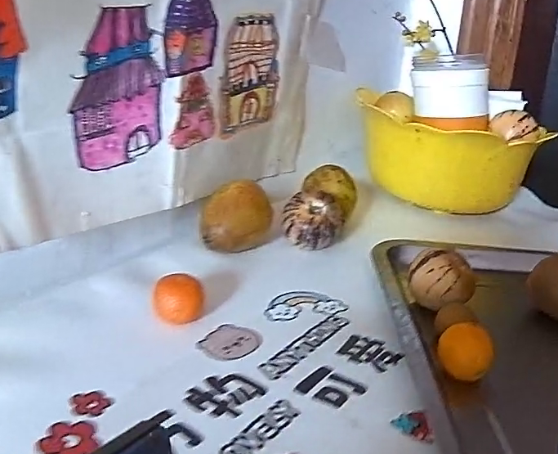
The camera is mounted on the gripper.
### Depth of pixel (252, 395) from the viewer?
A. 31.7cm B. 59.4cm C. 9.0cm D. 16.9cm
A

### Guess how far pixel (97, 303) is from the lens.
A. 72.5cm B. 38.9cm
B

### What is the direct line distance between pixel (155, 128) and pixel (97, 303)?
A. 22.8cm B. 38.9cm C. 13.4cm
C

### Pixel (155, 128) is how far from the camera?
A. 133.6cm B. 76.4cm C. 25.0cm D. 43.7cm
D

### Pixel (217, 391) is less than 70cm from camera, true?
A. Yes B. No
A

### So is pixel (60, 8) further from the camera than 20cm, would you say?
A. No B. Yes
B

